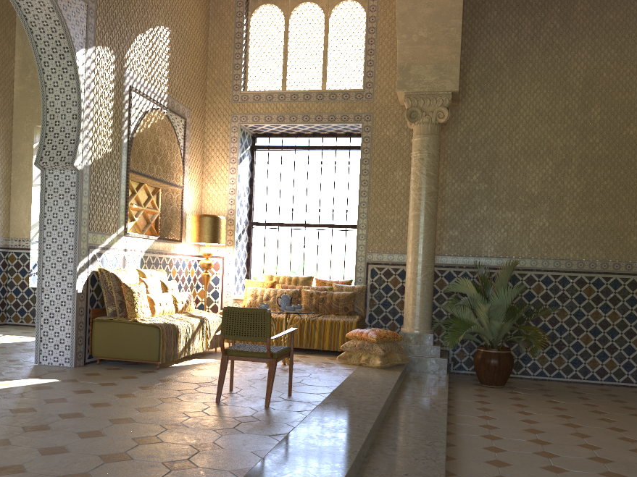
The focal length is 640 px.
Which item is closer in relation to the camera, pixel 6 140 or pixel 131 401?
pixel 131 401

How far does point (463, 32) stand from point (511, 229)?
14.1ft

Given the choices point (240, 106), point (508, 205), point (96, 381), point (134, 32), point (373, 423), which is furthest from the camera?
point (240, 106)

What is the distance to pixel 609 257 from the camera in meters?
13.1

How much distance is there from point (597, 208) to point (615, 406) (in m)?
4.28

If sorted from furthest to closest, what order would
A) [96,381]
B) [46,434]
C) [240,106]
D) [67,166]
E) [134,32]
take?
[240,106]
[134,32]
[67,166]
[96,381]
[46,434]

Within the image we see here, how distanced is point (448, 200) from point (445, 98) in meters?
2.16

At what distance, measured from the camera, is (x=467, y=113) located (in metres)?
13.9

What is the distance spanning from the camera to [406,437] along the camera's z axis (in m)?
7.29

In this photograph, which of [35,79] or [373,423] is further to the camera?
[35,79]

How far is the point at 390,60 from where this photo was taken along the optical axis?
14276 millimetres

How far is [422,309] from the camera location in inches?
508

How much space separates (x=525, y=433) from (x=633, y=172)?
7.01m

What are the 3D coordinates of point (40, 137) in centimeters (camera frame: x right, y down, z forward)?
(-436, -159, 1018)

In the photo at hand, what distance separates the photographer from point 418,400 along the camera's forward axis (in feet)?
31.3

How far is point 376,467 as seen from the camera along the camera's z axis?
20.0 feet

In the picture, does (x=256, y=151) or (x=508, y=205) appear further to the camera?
(x=256, y=151)

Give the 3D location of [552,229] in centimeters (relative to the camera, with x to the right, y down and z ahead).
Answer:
(483, -17, 1337)

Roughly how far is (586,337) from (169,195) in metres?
9.15

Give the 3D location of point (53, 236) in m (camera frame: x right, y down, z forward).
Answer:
(-4.19, -0.03, 10.11)

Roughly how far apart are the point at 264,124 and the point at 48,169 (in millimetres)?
5745

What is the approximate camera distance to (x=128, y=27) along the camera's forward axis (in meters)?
11.5

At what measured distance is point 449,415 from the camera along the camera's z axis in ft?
30.9
